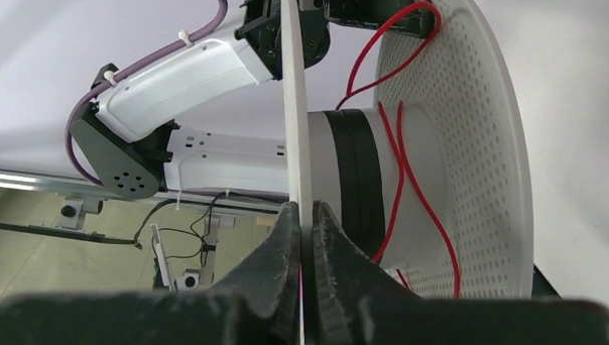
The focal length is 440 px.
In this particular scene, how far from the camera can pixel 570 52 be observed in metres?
0.357

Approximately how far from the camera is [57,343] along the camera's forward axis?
31mm

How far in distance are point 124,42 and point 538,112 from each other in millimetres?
662

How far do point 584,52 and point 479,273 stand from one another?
0.882ft

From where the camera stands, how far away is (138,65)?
412mm

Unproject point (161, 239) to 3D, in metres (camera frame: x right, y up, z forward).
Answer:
(-0.305, -0.143, 0.943)

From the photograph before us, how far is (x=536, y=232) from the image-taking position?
1.213 feet

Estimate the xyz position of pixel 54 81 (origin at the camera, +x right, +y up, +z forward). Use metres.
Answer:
(-0.446, 0.164, 0.778)

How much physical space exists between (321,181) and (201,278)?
2.833 feet

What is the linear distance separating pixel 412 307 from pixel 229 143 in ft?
1.590

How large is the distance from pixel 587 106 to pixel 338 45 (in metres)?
0.496

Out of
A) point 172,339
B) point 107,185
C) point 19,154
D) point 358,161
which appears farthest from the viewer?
point 19,154

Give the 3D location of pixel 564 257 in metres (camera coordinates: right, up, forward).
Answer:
(0.203, -0.066, 0.336)

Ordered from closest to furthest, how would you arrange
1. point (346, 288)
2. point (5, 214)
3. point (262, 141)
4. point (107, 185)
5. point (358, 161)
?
point (346, 288)
point (358, 161)
point (107, 185)
point (262, 141)
point (5, 214)

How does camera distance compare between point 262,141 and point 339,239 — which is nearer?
point 339,239

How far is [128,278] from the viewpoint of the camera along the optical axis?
3.222 meters

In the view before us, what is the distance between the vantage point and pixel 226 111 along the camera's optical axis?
32.57 inches

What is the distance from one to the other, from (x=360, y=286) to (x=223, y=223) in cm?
86.5

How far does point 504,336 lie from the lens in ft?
0.102

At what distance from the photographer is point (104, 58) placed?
76.0 cm

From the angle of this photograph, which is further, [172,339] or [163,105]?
[163,105]

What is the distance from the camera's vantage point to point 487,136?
0.519 feet

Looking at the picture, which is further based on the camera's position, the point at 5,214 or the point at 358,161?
the point at 5,214
